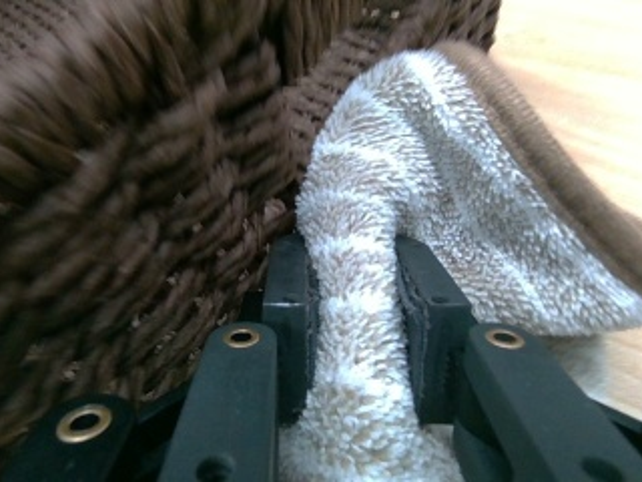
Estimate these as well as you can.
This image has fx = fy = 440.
Find the distance between the surface at x=510, y=276 and the camera. Answer in a sentence.
=> From where the picture was taken, the surface at x=510, y=276 is about 104mm away.
Give me the depth of the surface at x=536, y=69. Answer in a sentence.
=> The image puts the surface at x=536, y=69 at a depth of 224mm.
Depth reading at the surface at x=328, y=292? Answer in a sentence.
=> From the viewpoint of this photo, the surface at x=328, y=292 is 90mm away.
i need the depth for the surface at x=512, y=372
Answer in a sentence.
=> Along the camera's viewing axis, the surface at x=512, y=372 is 62mm out.
Which sits closer to the camera, the surface at x=382, y=440 or the surface at x=478, y=181, in this frame? Answer in a sentence.
=> Of the surface at x=382, y=440 and the surface at x=478, y=181, the shallower in depth is the surface at x=382, y=440.
camera to the surface at x=392, y=125 distance pls
Answer in a sentence.
=> Along the camera's viewing axis, the surface at x=392, y=125 is 100mm out.
